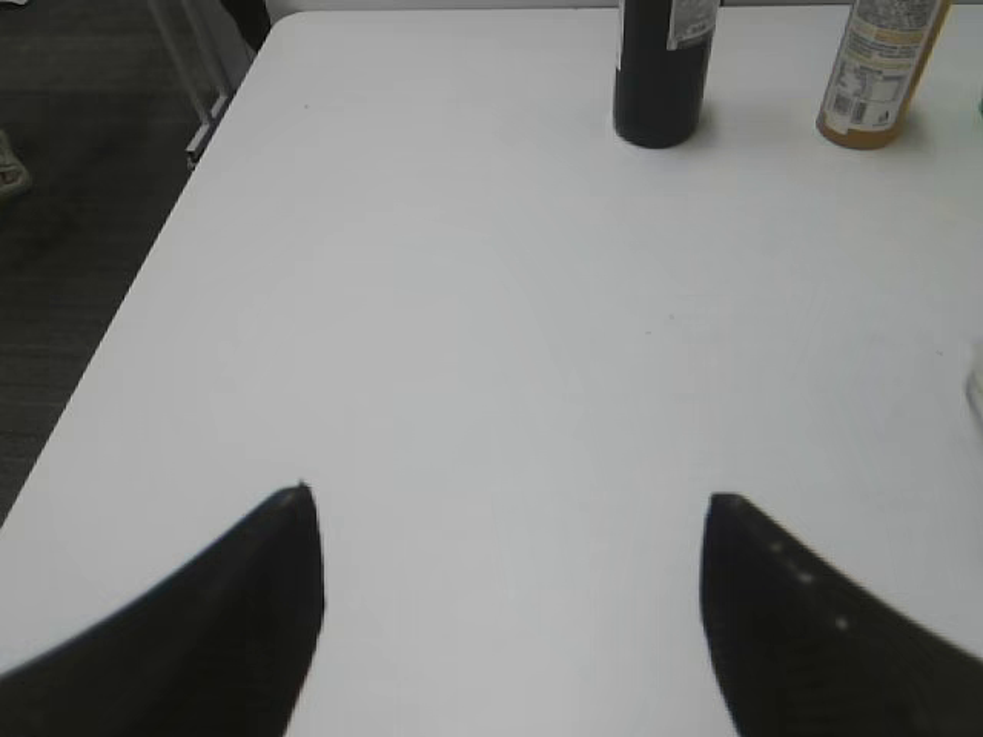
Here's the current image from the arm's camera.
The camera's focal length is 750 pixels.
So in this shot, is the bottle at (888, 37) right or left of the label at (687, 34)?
right
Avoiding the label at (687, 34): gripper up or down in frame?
down
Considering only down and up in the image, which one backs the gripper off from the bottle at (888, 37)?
down
